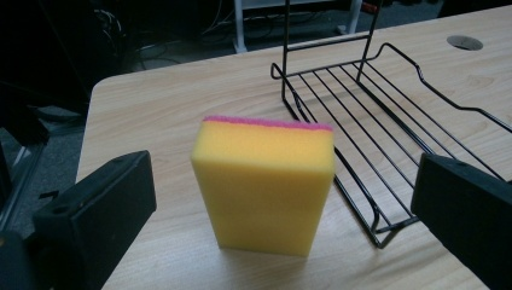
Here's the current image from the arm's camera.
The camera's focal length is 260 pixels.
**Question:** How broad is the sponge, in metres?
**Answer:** about 0.066 metres

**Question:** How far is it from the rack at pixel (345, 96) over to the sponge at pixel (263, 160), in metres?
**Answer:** about 0.240 metres

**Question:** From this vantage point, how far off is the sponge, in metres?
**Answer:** about 0.124 metres

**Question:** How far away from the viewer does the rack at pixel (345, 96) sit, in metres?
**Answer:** about 0.327 metres

